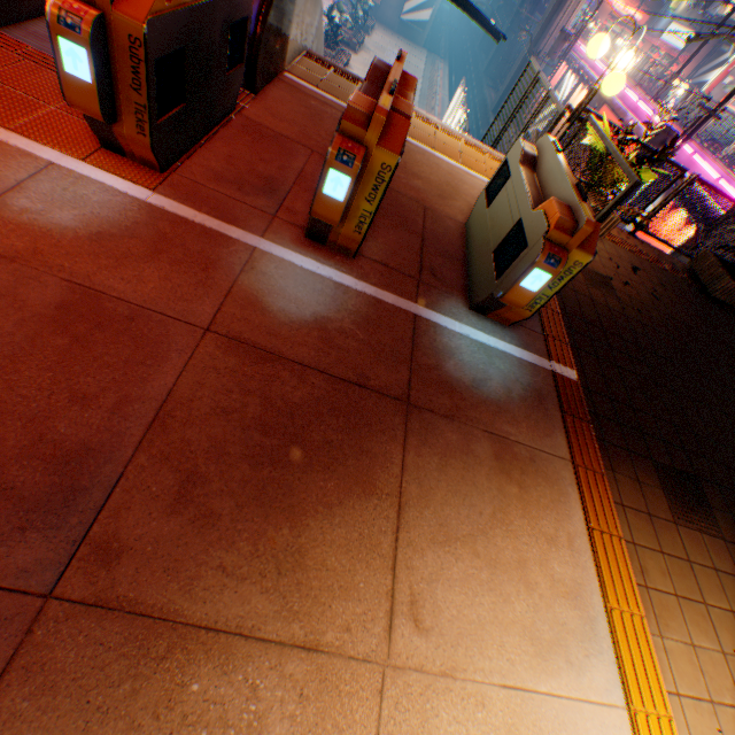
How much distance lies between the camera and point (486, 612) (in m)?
2.10

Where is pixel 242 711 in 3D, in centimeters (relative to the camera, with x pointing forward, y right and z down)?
(150, -51, 140)

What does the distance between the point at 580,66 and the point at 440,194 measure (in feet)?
104

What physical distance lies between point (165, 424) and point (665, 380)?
5.35 m

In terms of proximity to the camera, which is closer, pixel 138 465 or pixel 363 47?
pixel 138 465

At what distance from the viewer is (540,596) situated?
2.28 metres

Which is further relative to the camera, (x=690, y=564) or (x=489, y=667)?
(x=690, y=564)

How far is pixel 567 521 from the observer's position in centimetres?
269

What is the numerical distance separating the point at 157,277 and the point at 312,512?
1.88 metres

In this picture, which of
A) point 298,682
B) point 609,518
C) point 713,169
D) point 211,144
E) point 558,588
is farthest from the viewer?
point 713,169

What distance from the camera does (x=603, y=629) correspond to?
2.32 meters

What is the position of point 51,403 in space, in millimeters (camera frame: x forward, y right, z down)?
(1849, -1592, 182)

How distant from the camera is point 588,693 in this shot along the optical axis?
6.77ft

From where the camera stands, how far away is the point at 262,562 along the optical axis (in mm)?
1815

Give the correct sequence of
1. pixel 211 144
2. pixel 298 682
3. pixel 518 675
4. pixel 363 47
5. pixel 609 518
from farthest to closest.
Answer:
pixel 363 47, pixel 211 144, pixel 609 518, pixel 518 675, pixel 298 682

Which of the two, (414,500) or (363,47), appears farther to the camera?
(363,47)

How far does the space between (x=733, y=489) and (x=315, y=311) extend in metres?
4.54

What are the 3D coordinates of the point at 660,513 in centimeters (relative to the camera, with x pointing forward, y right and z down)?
(312, 249, 124)

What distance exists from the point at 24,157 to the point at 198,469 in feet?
8.78

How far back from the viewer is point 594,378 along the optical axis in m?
3.90

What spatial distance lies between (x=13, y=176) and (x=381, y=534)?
134 inches

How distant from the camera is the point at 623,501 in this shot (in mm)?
3029

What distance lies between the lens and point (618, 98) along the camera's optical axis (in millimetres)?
21453
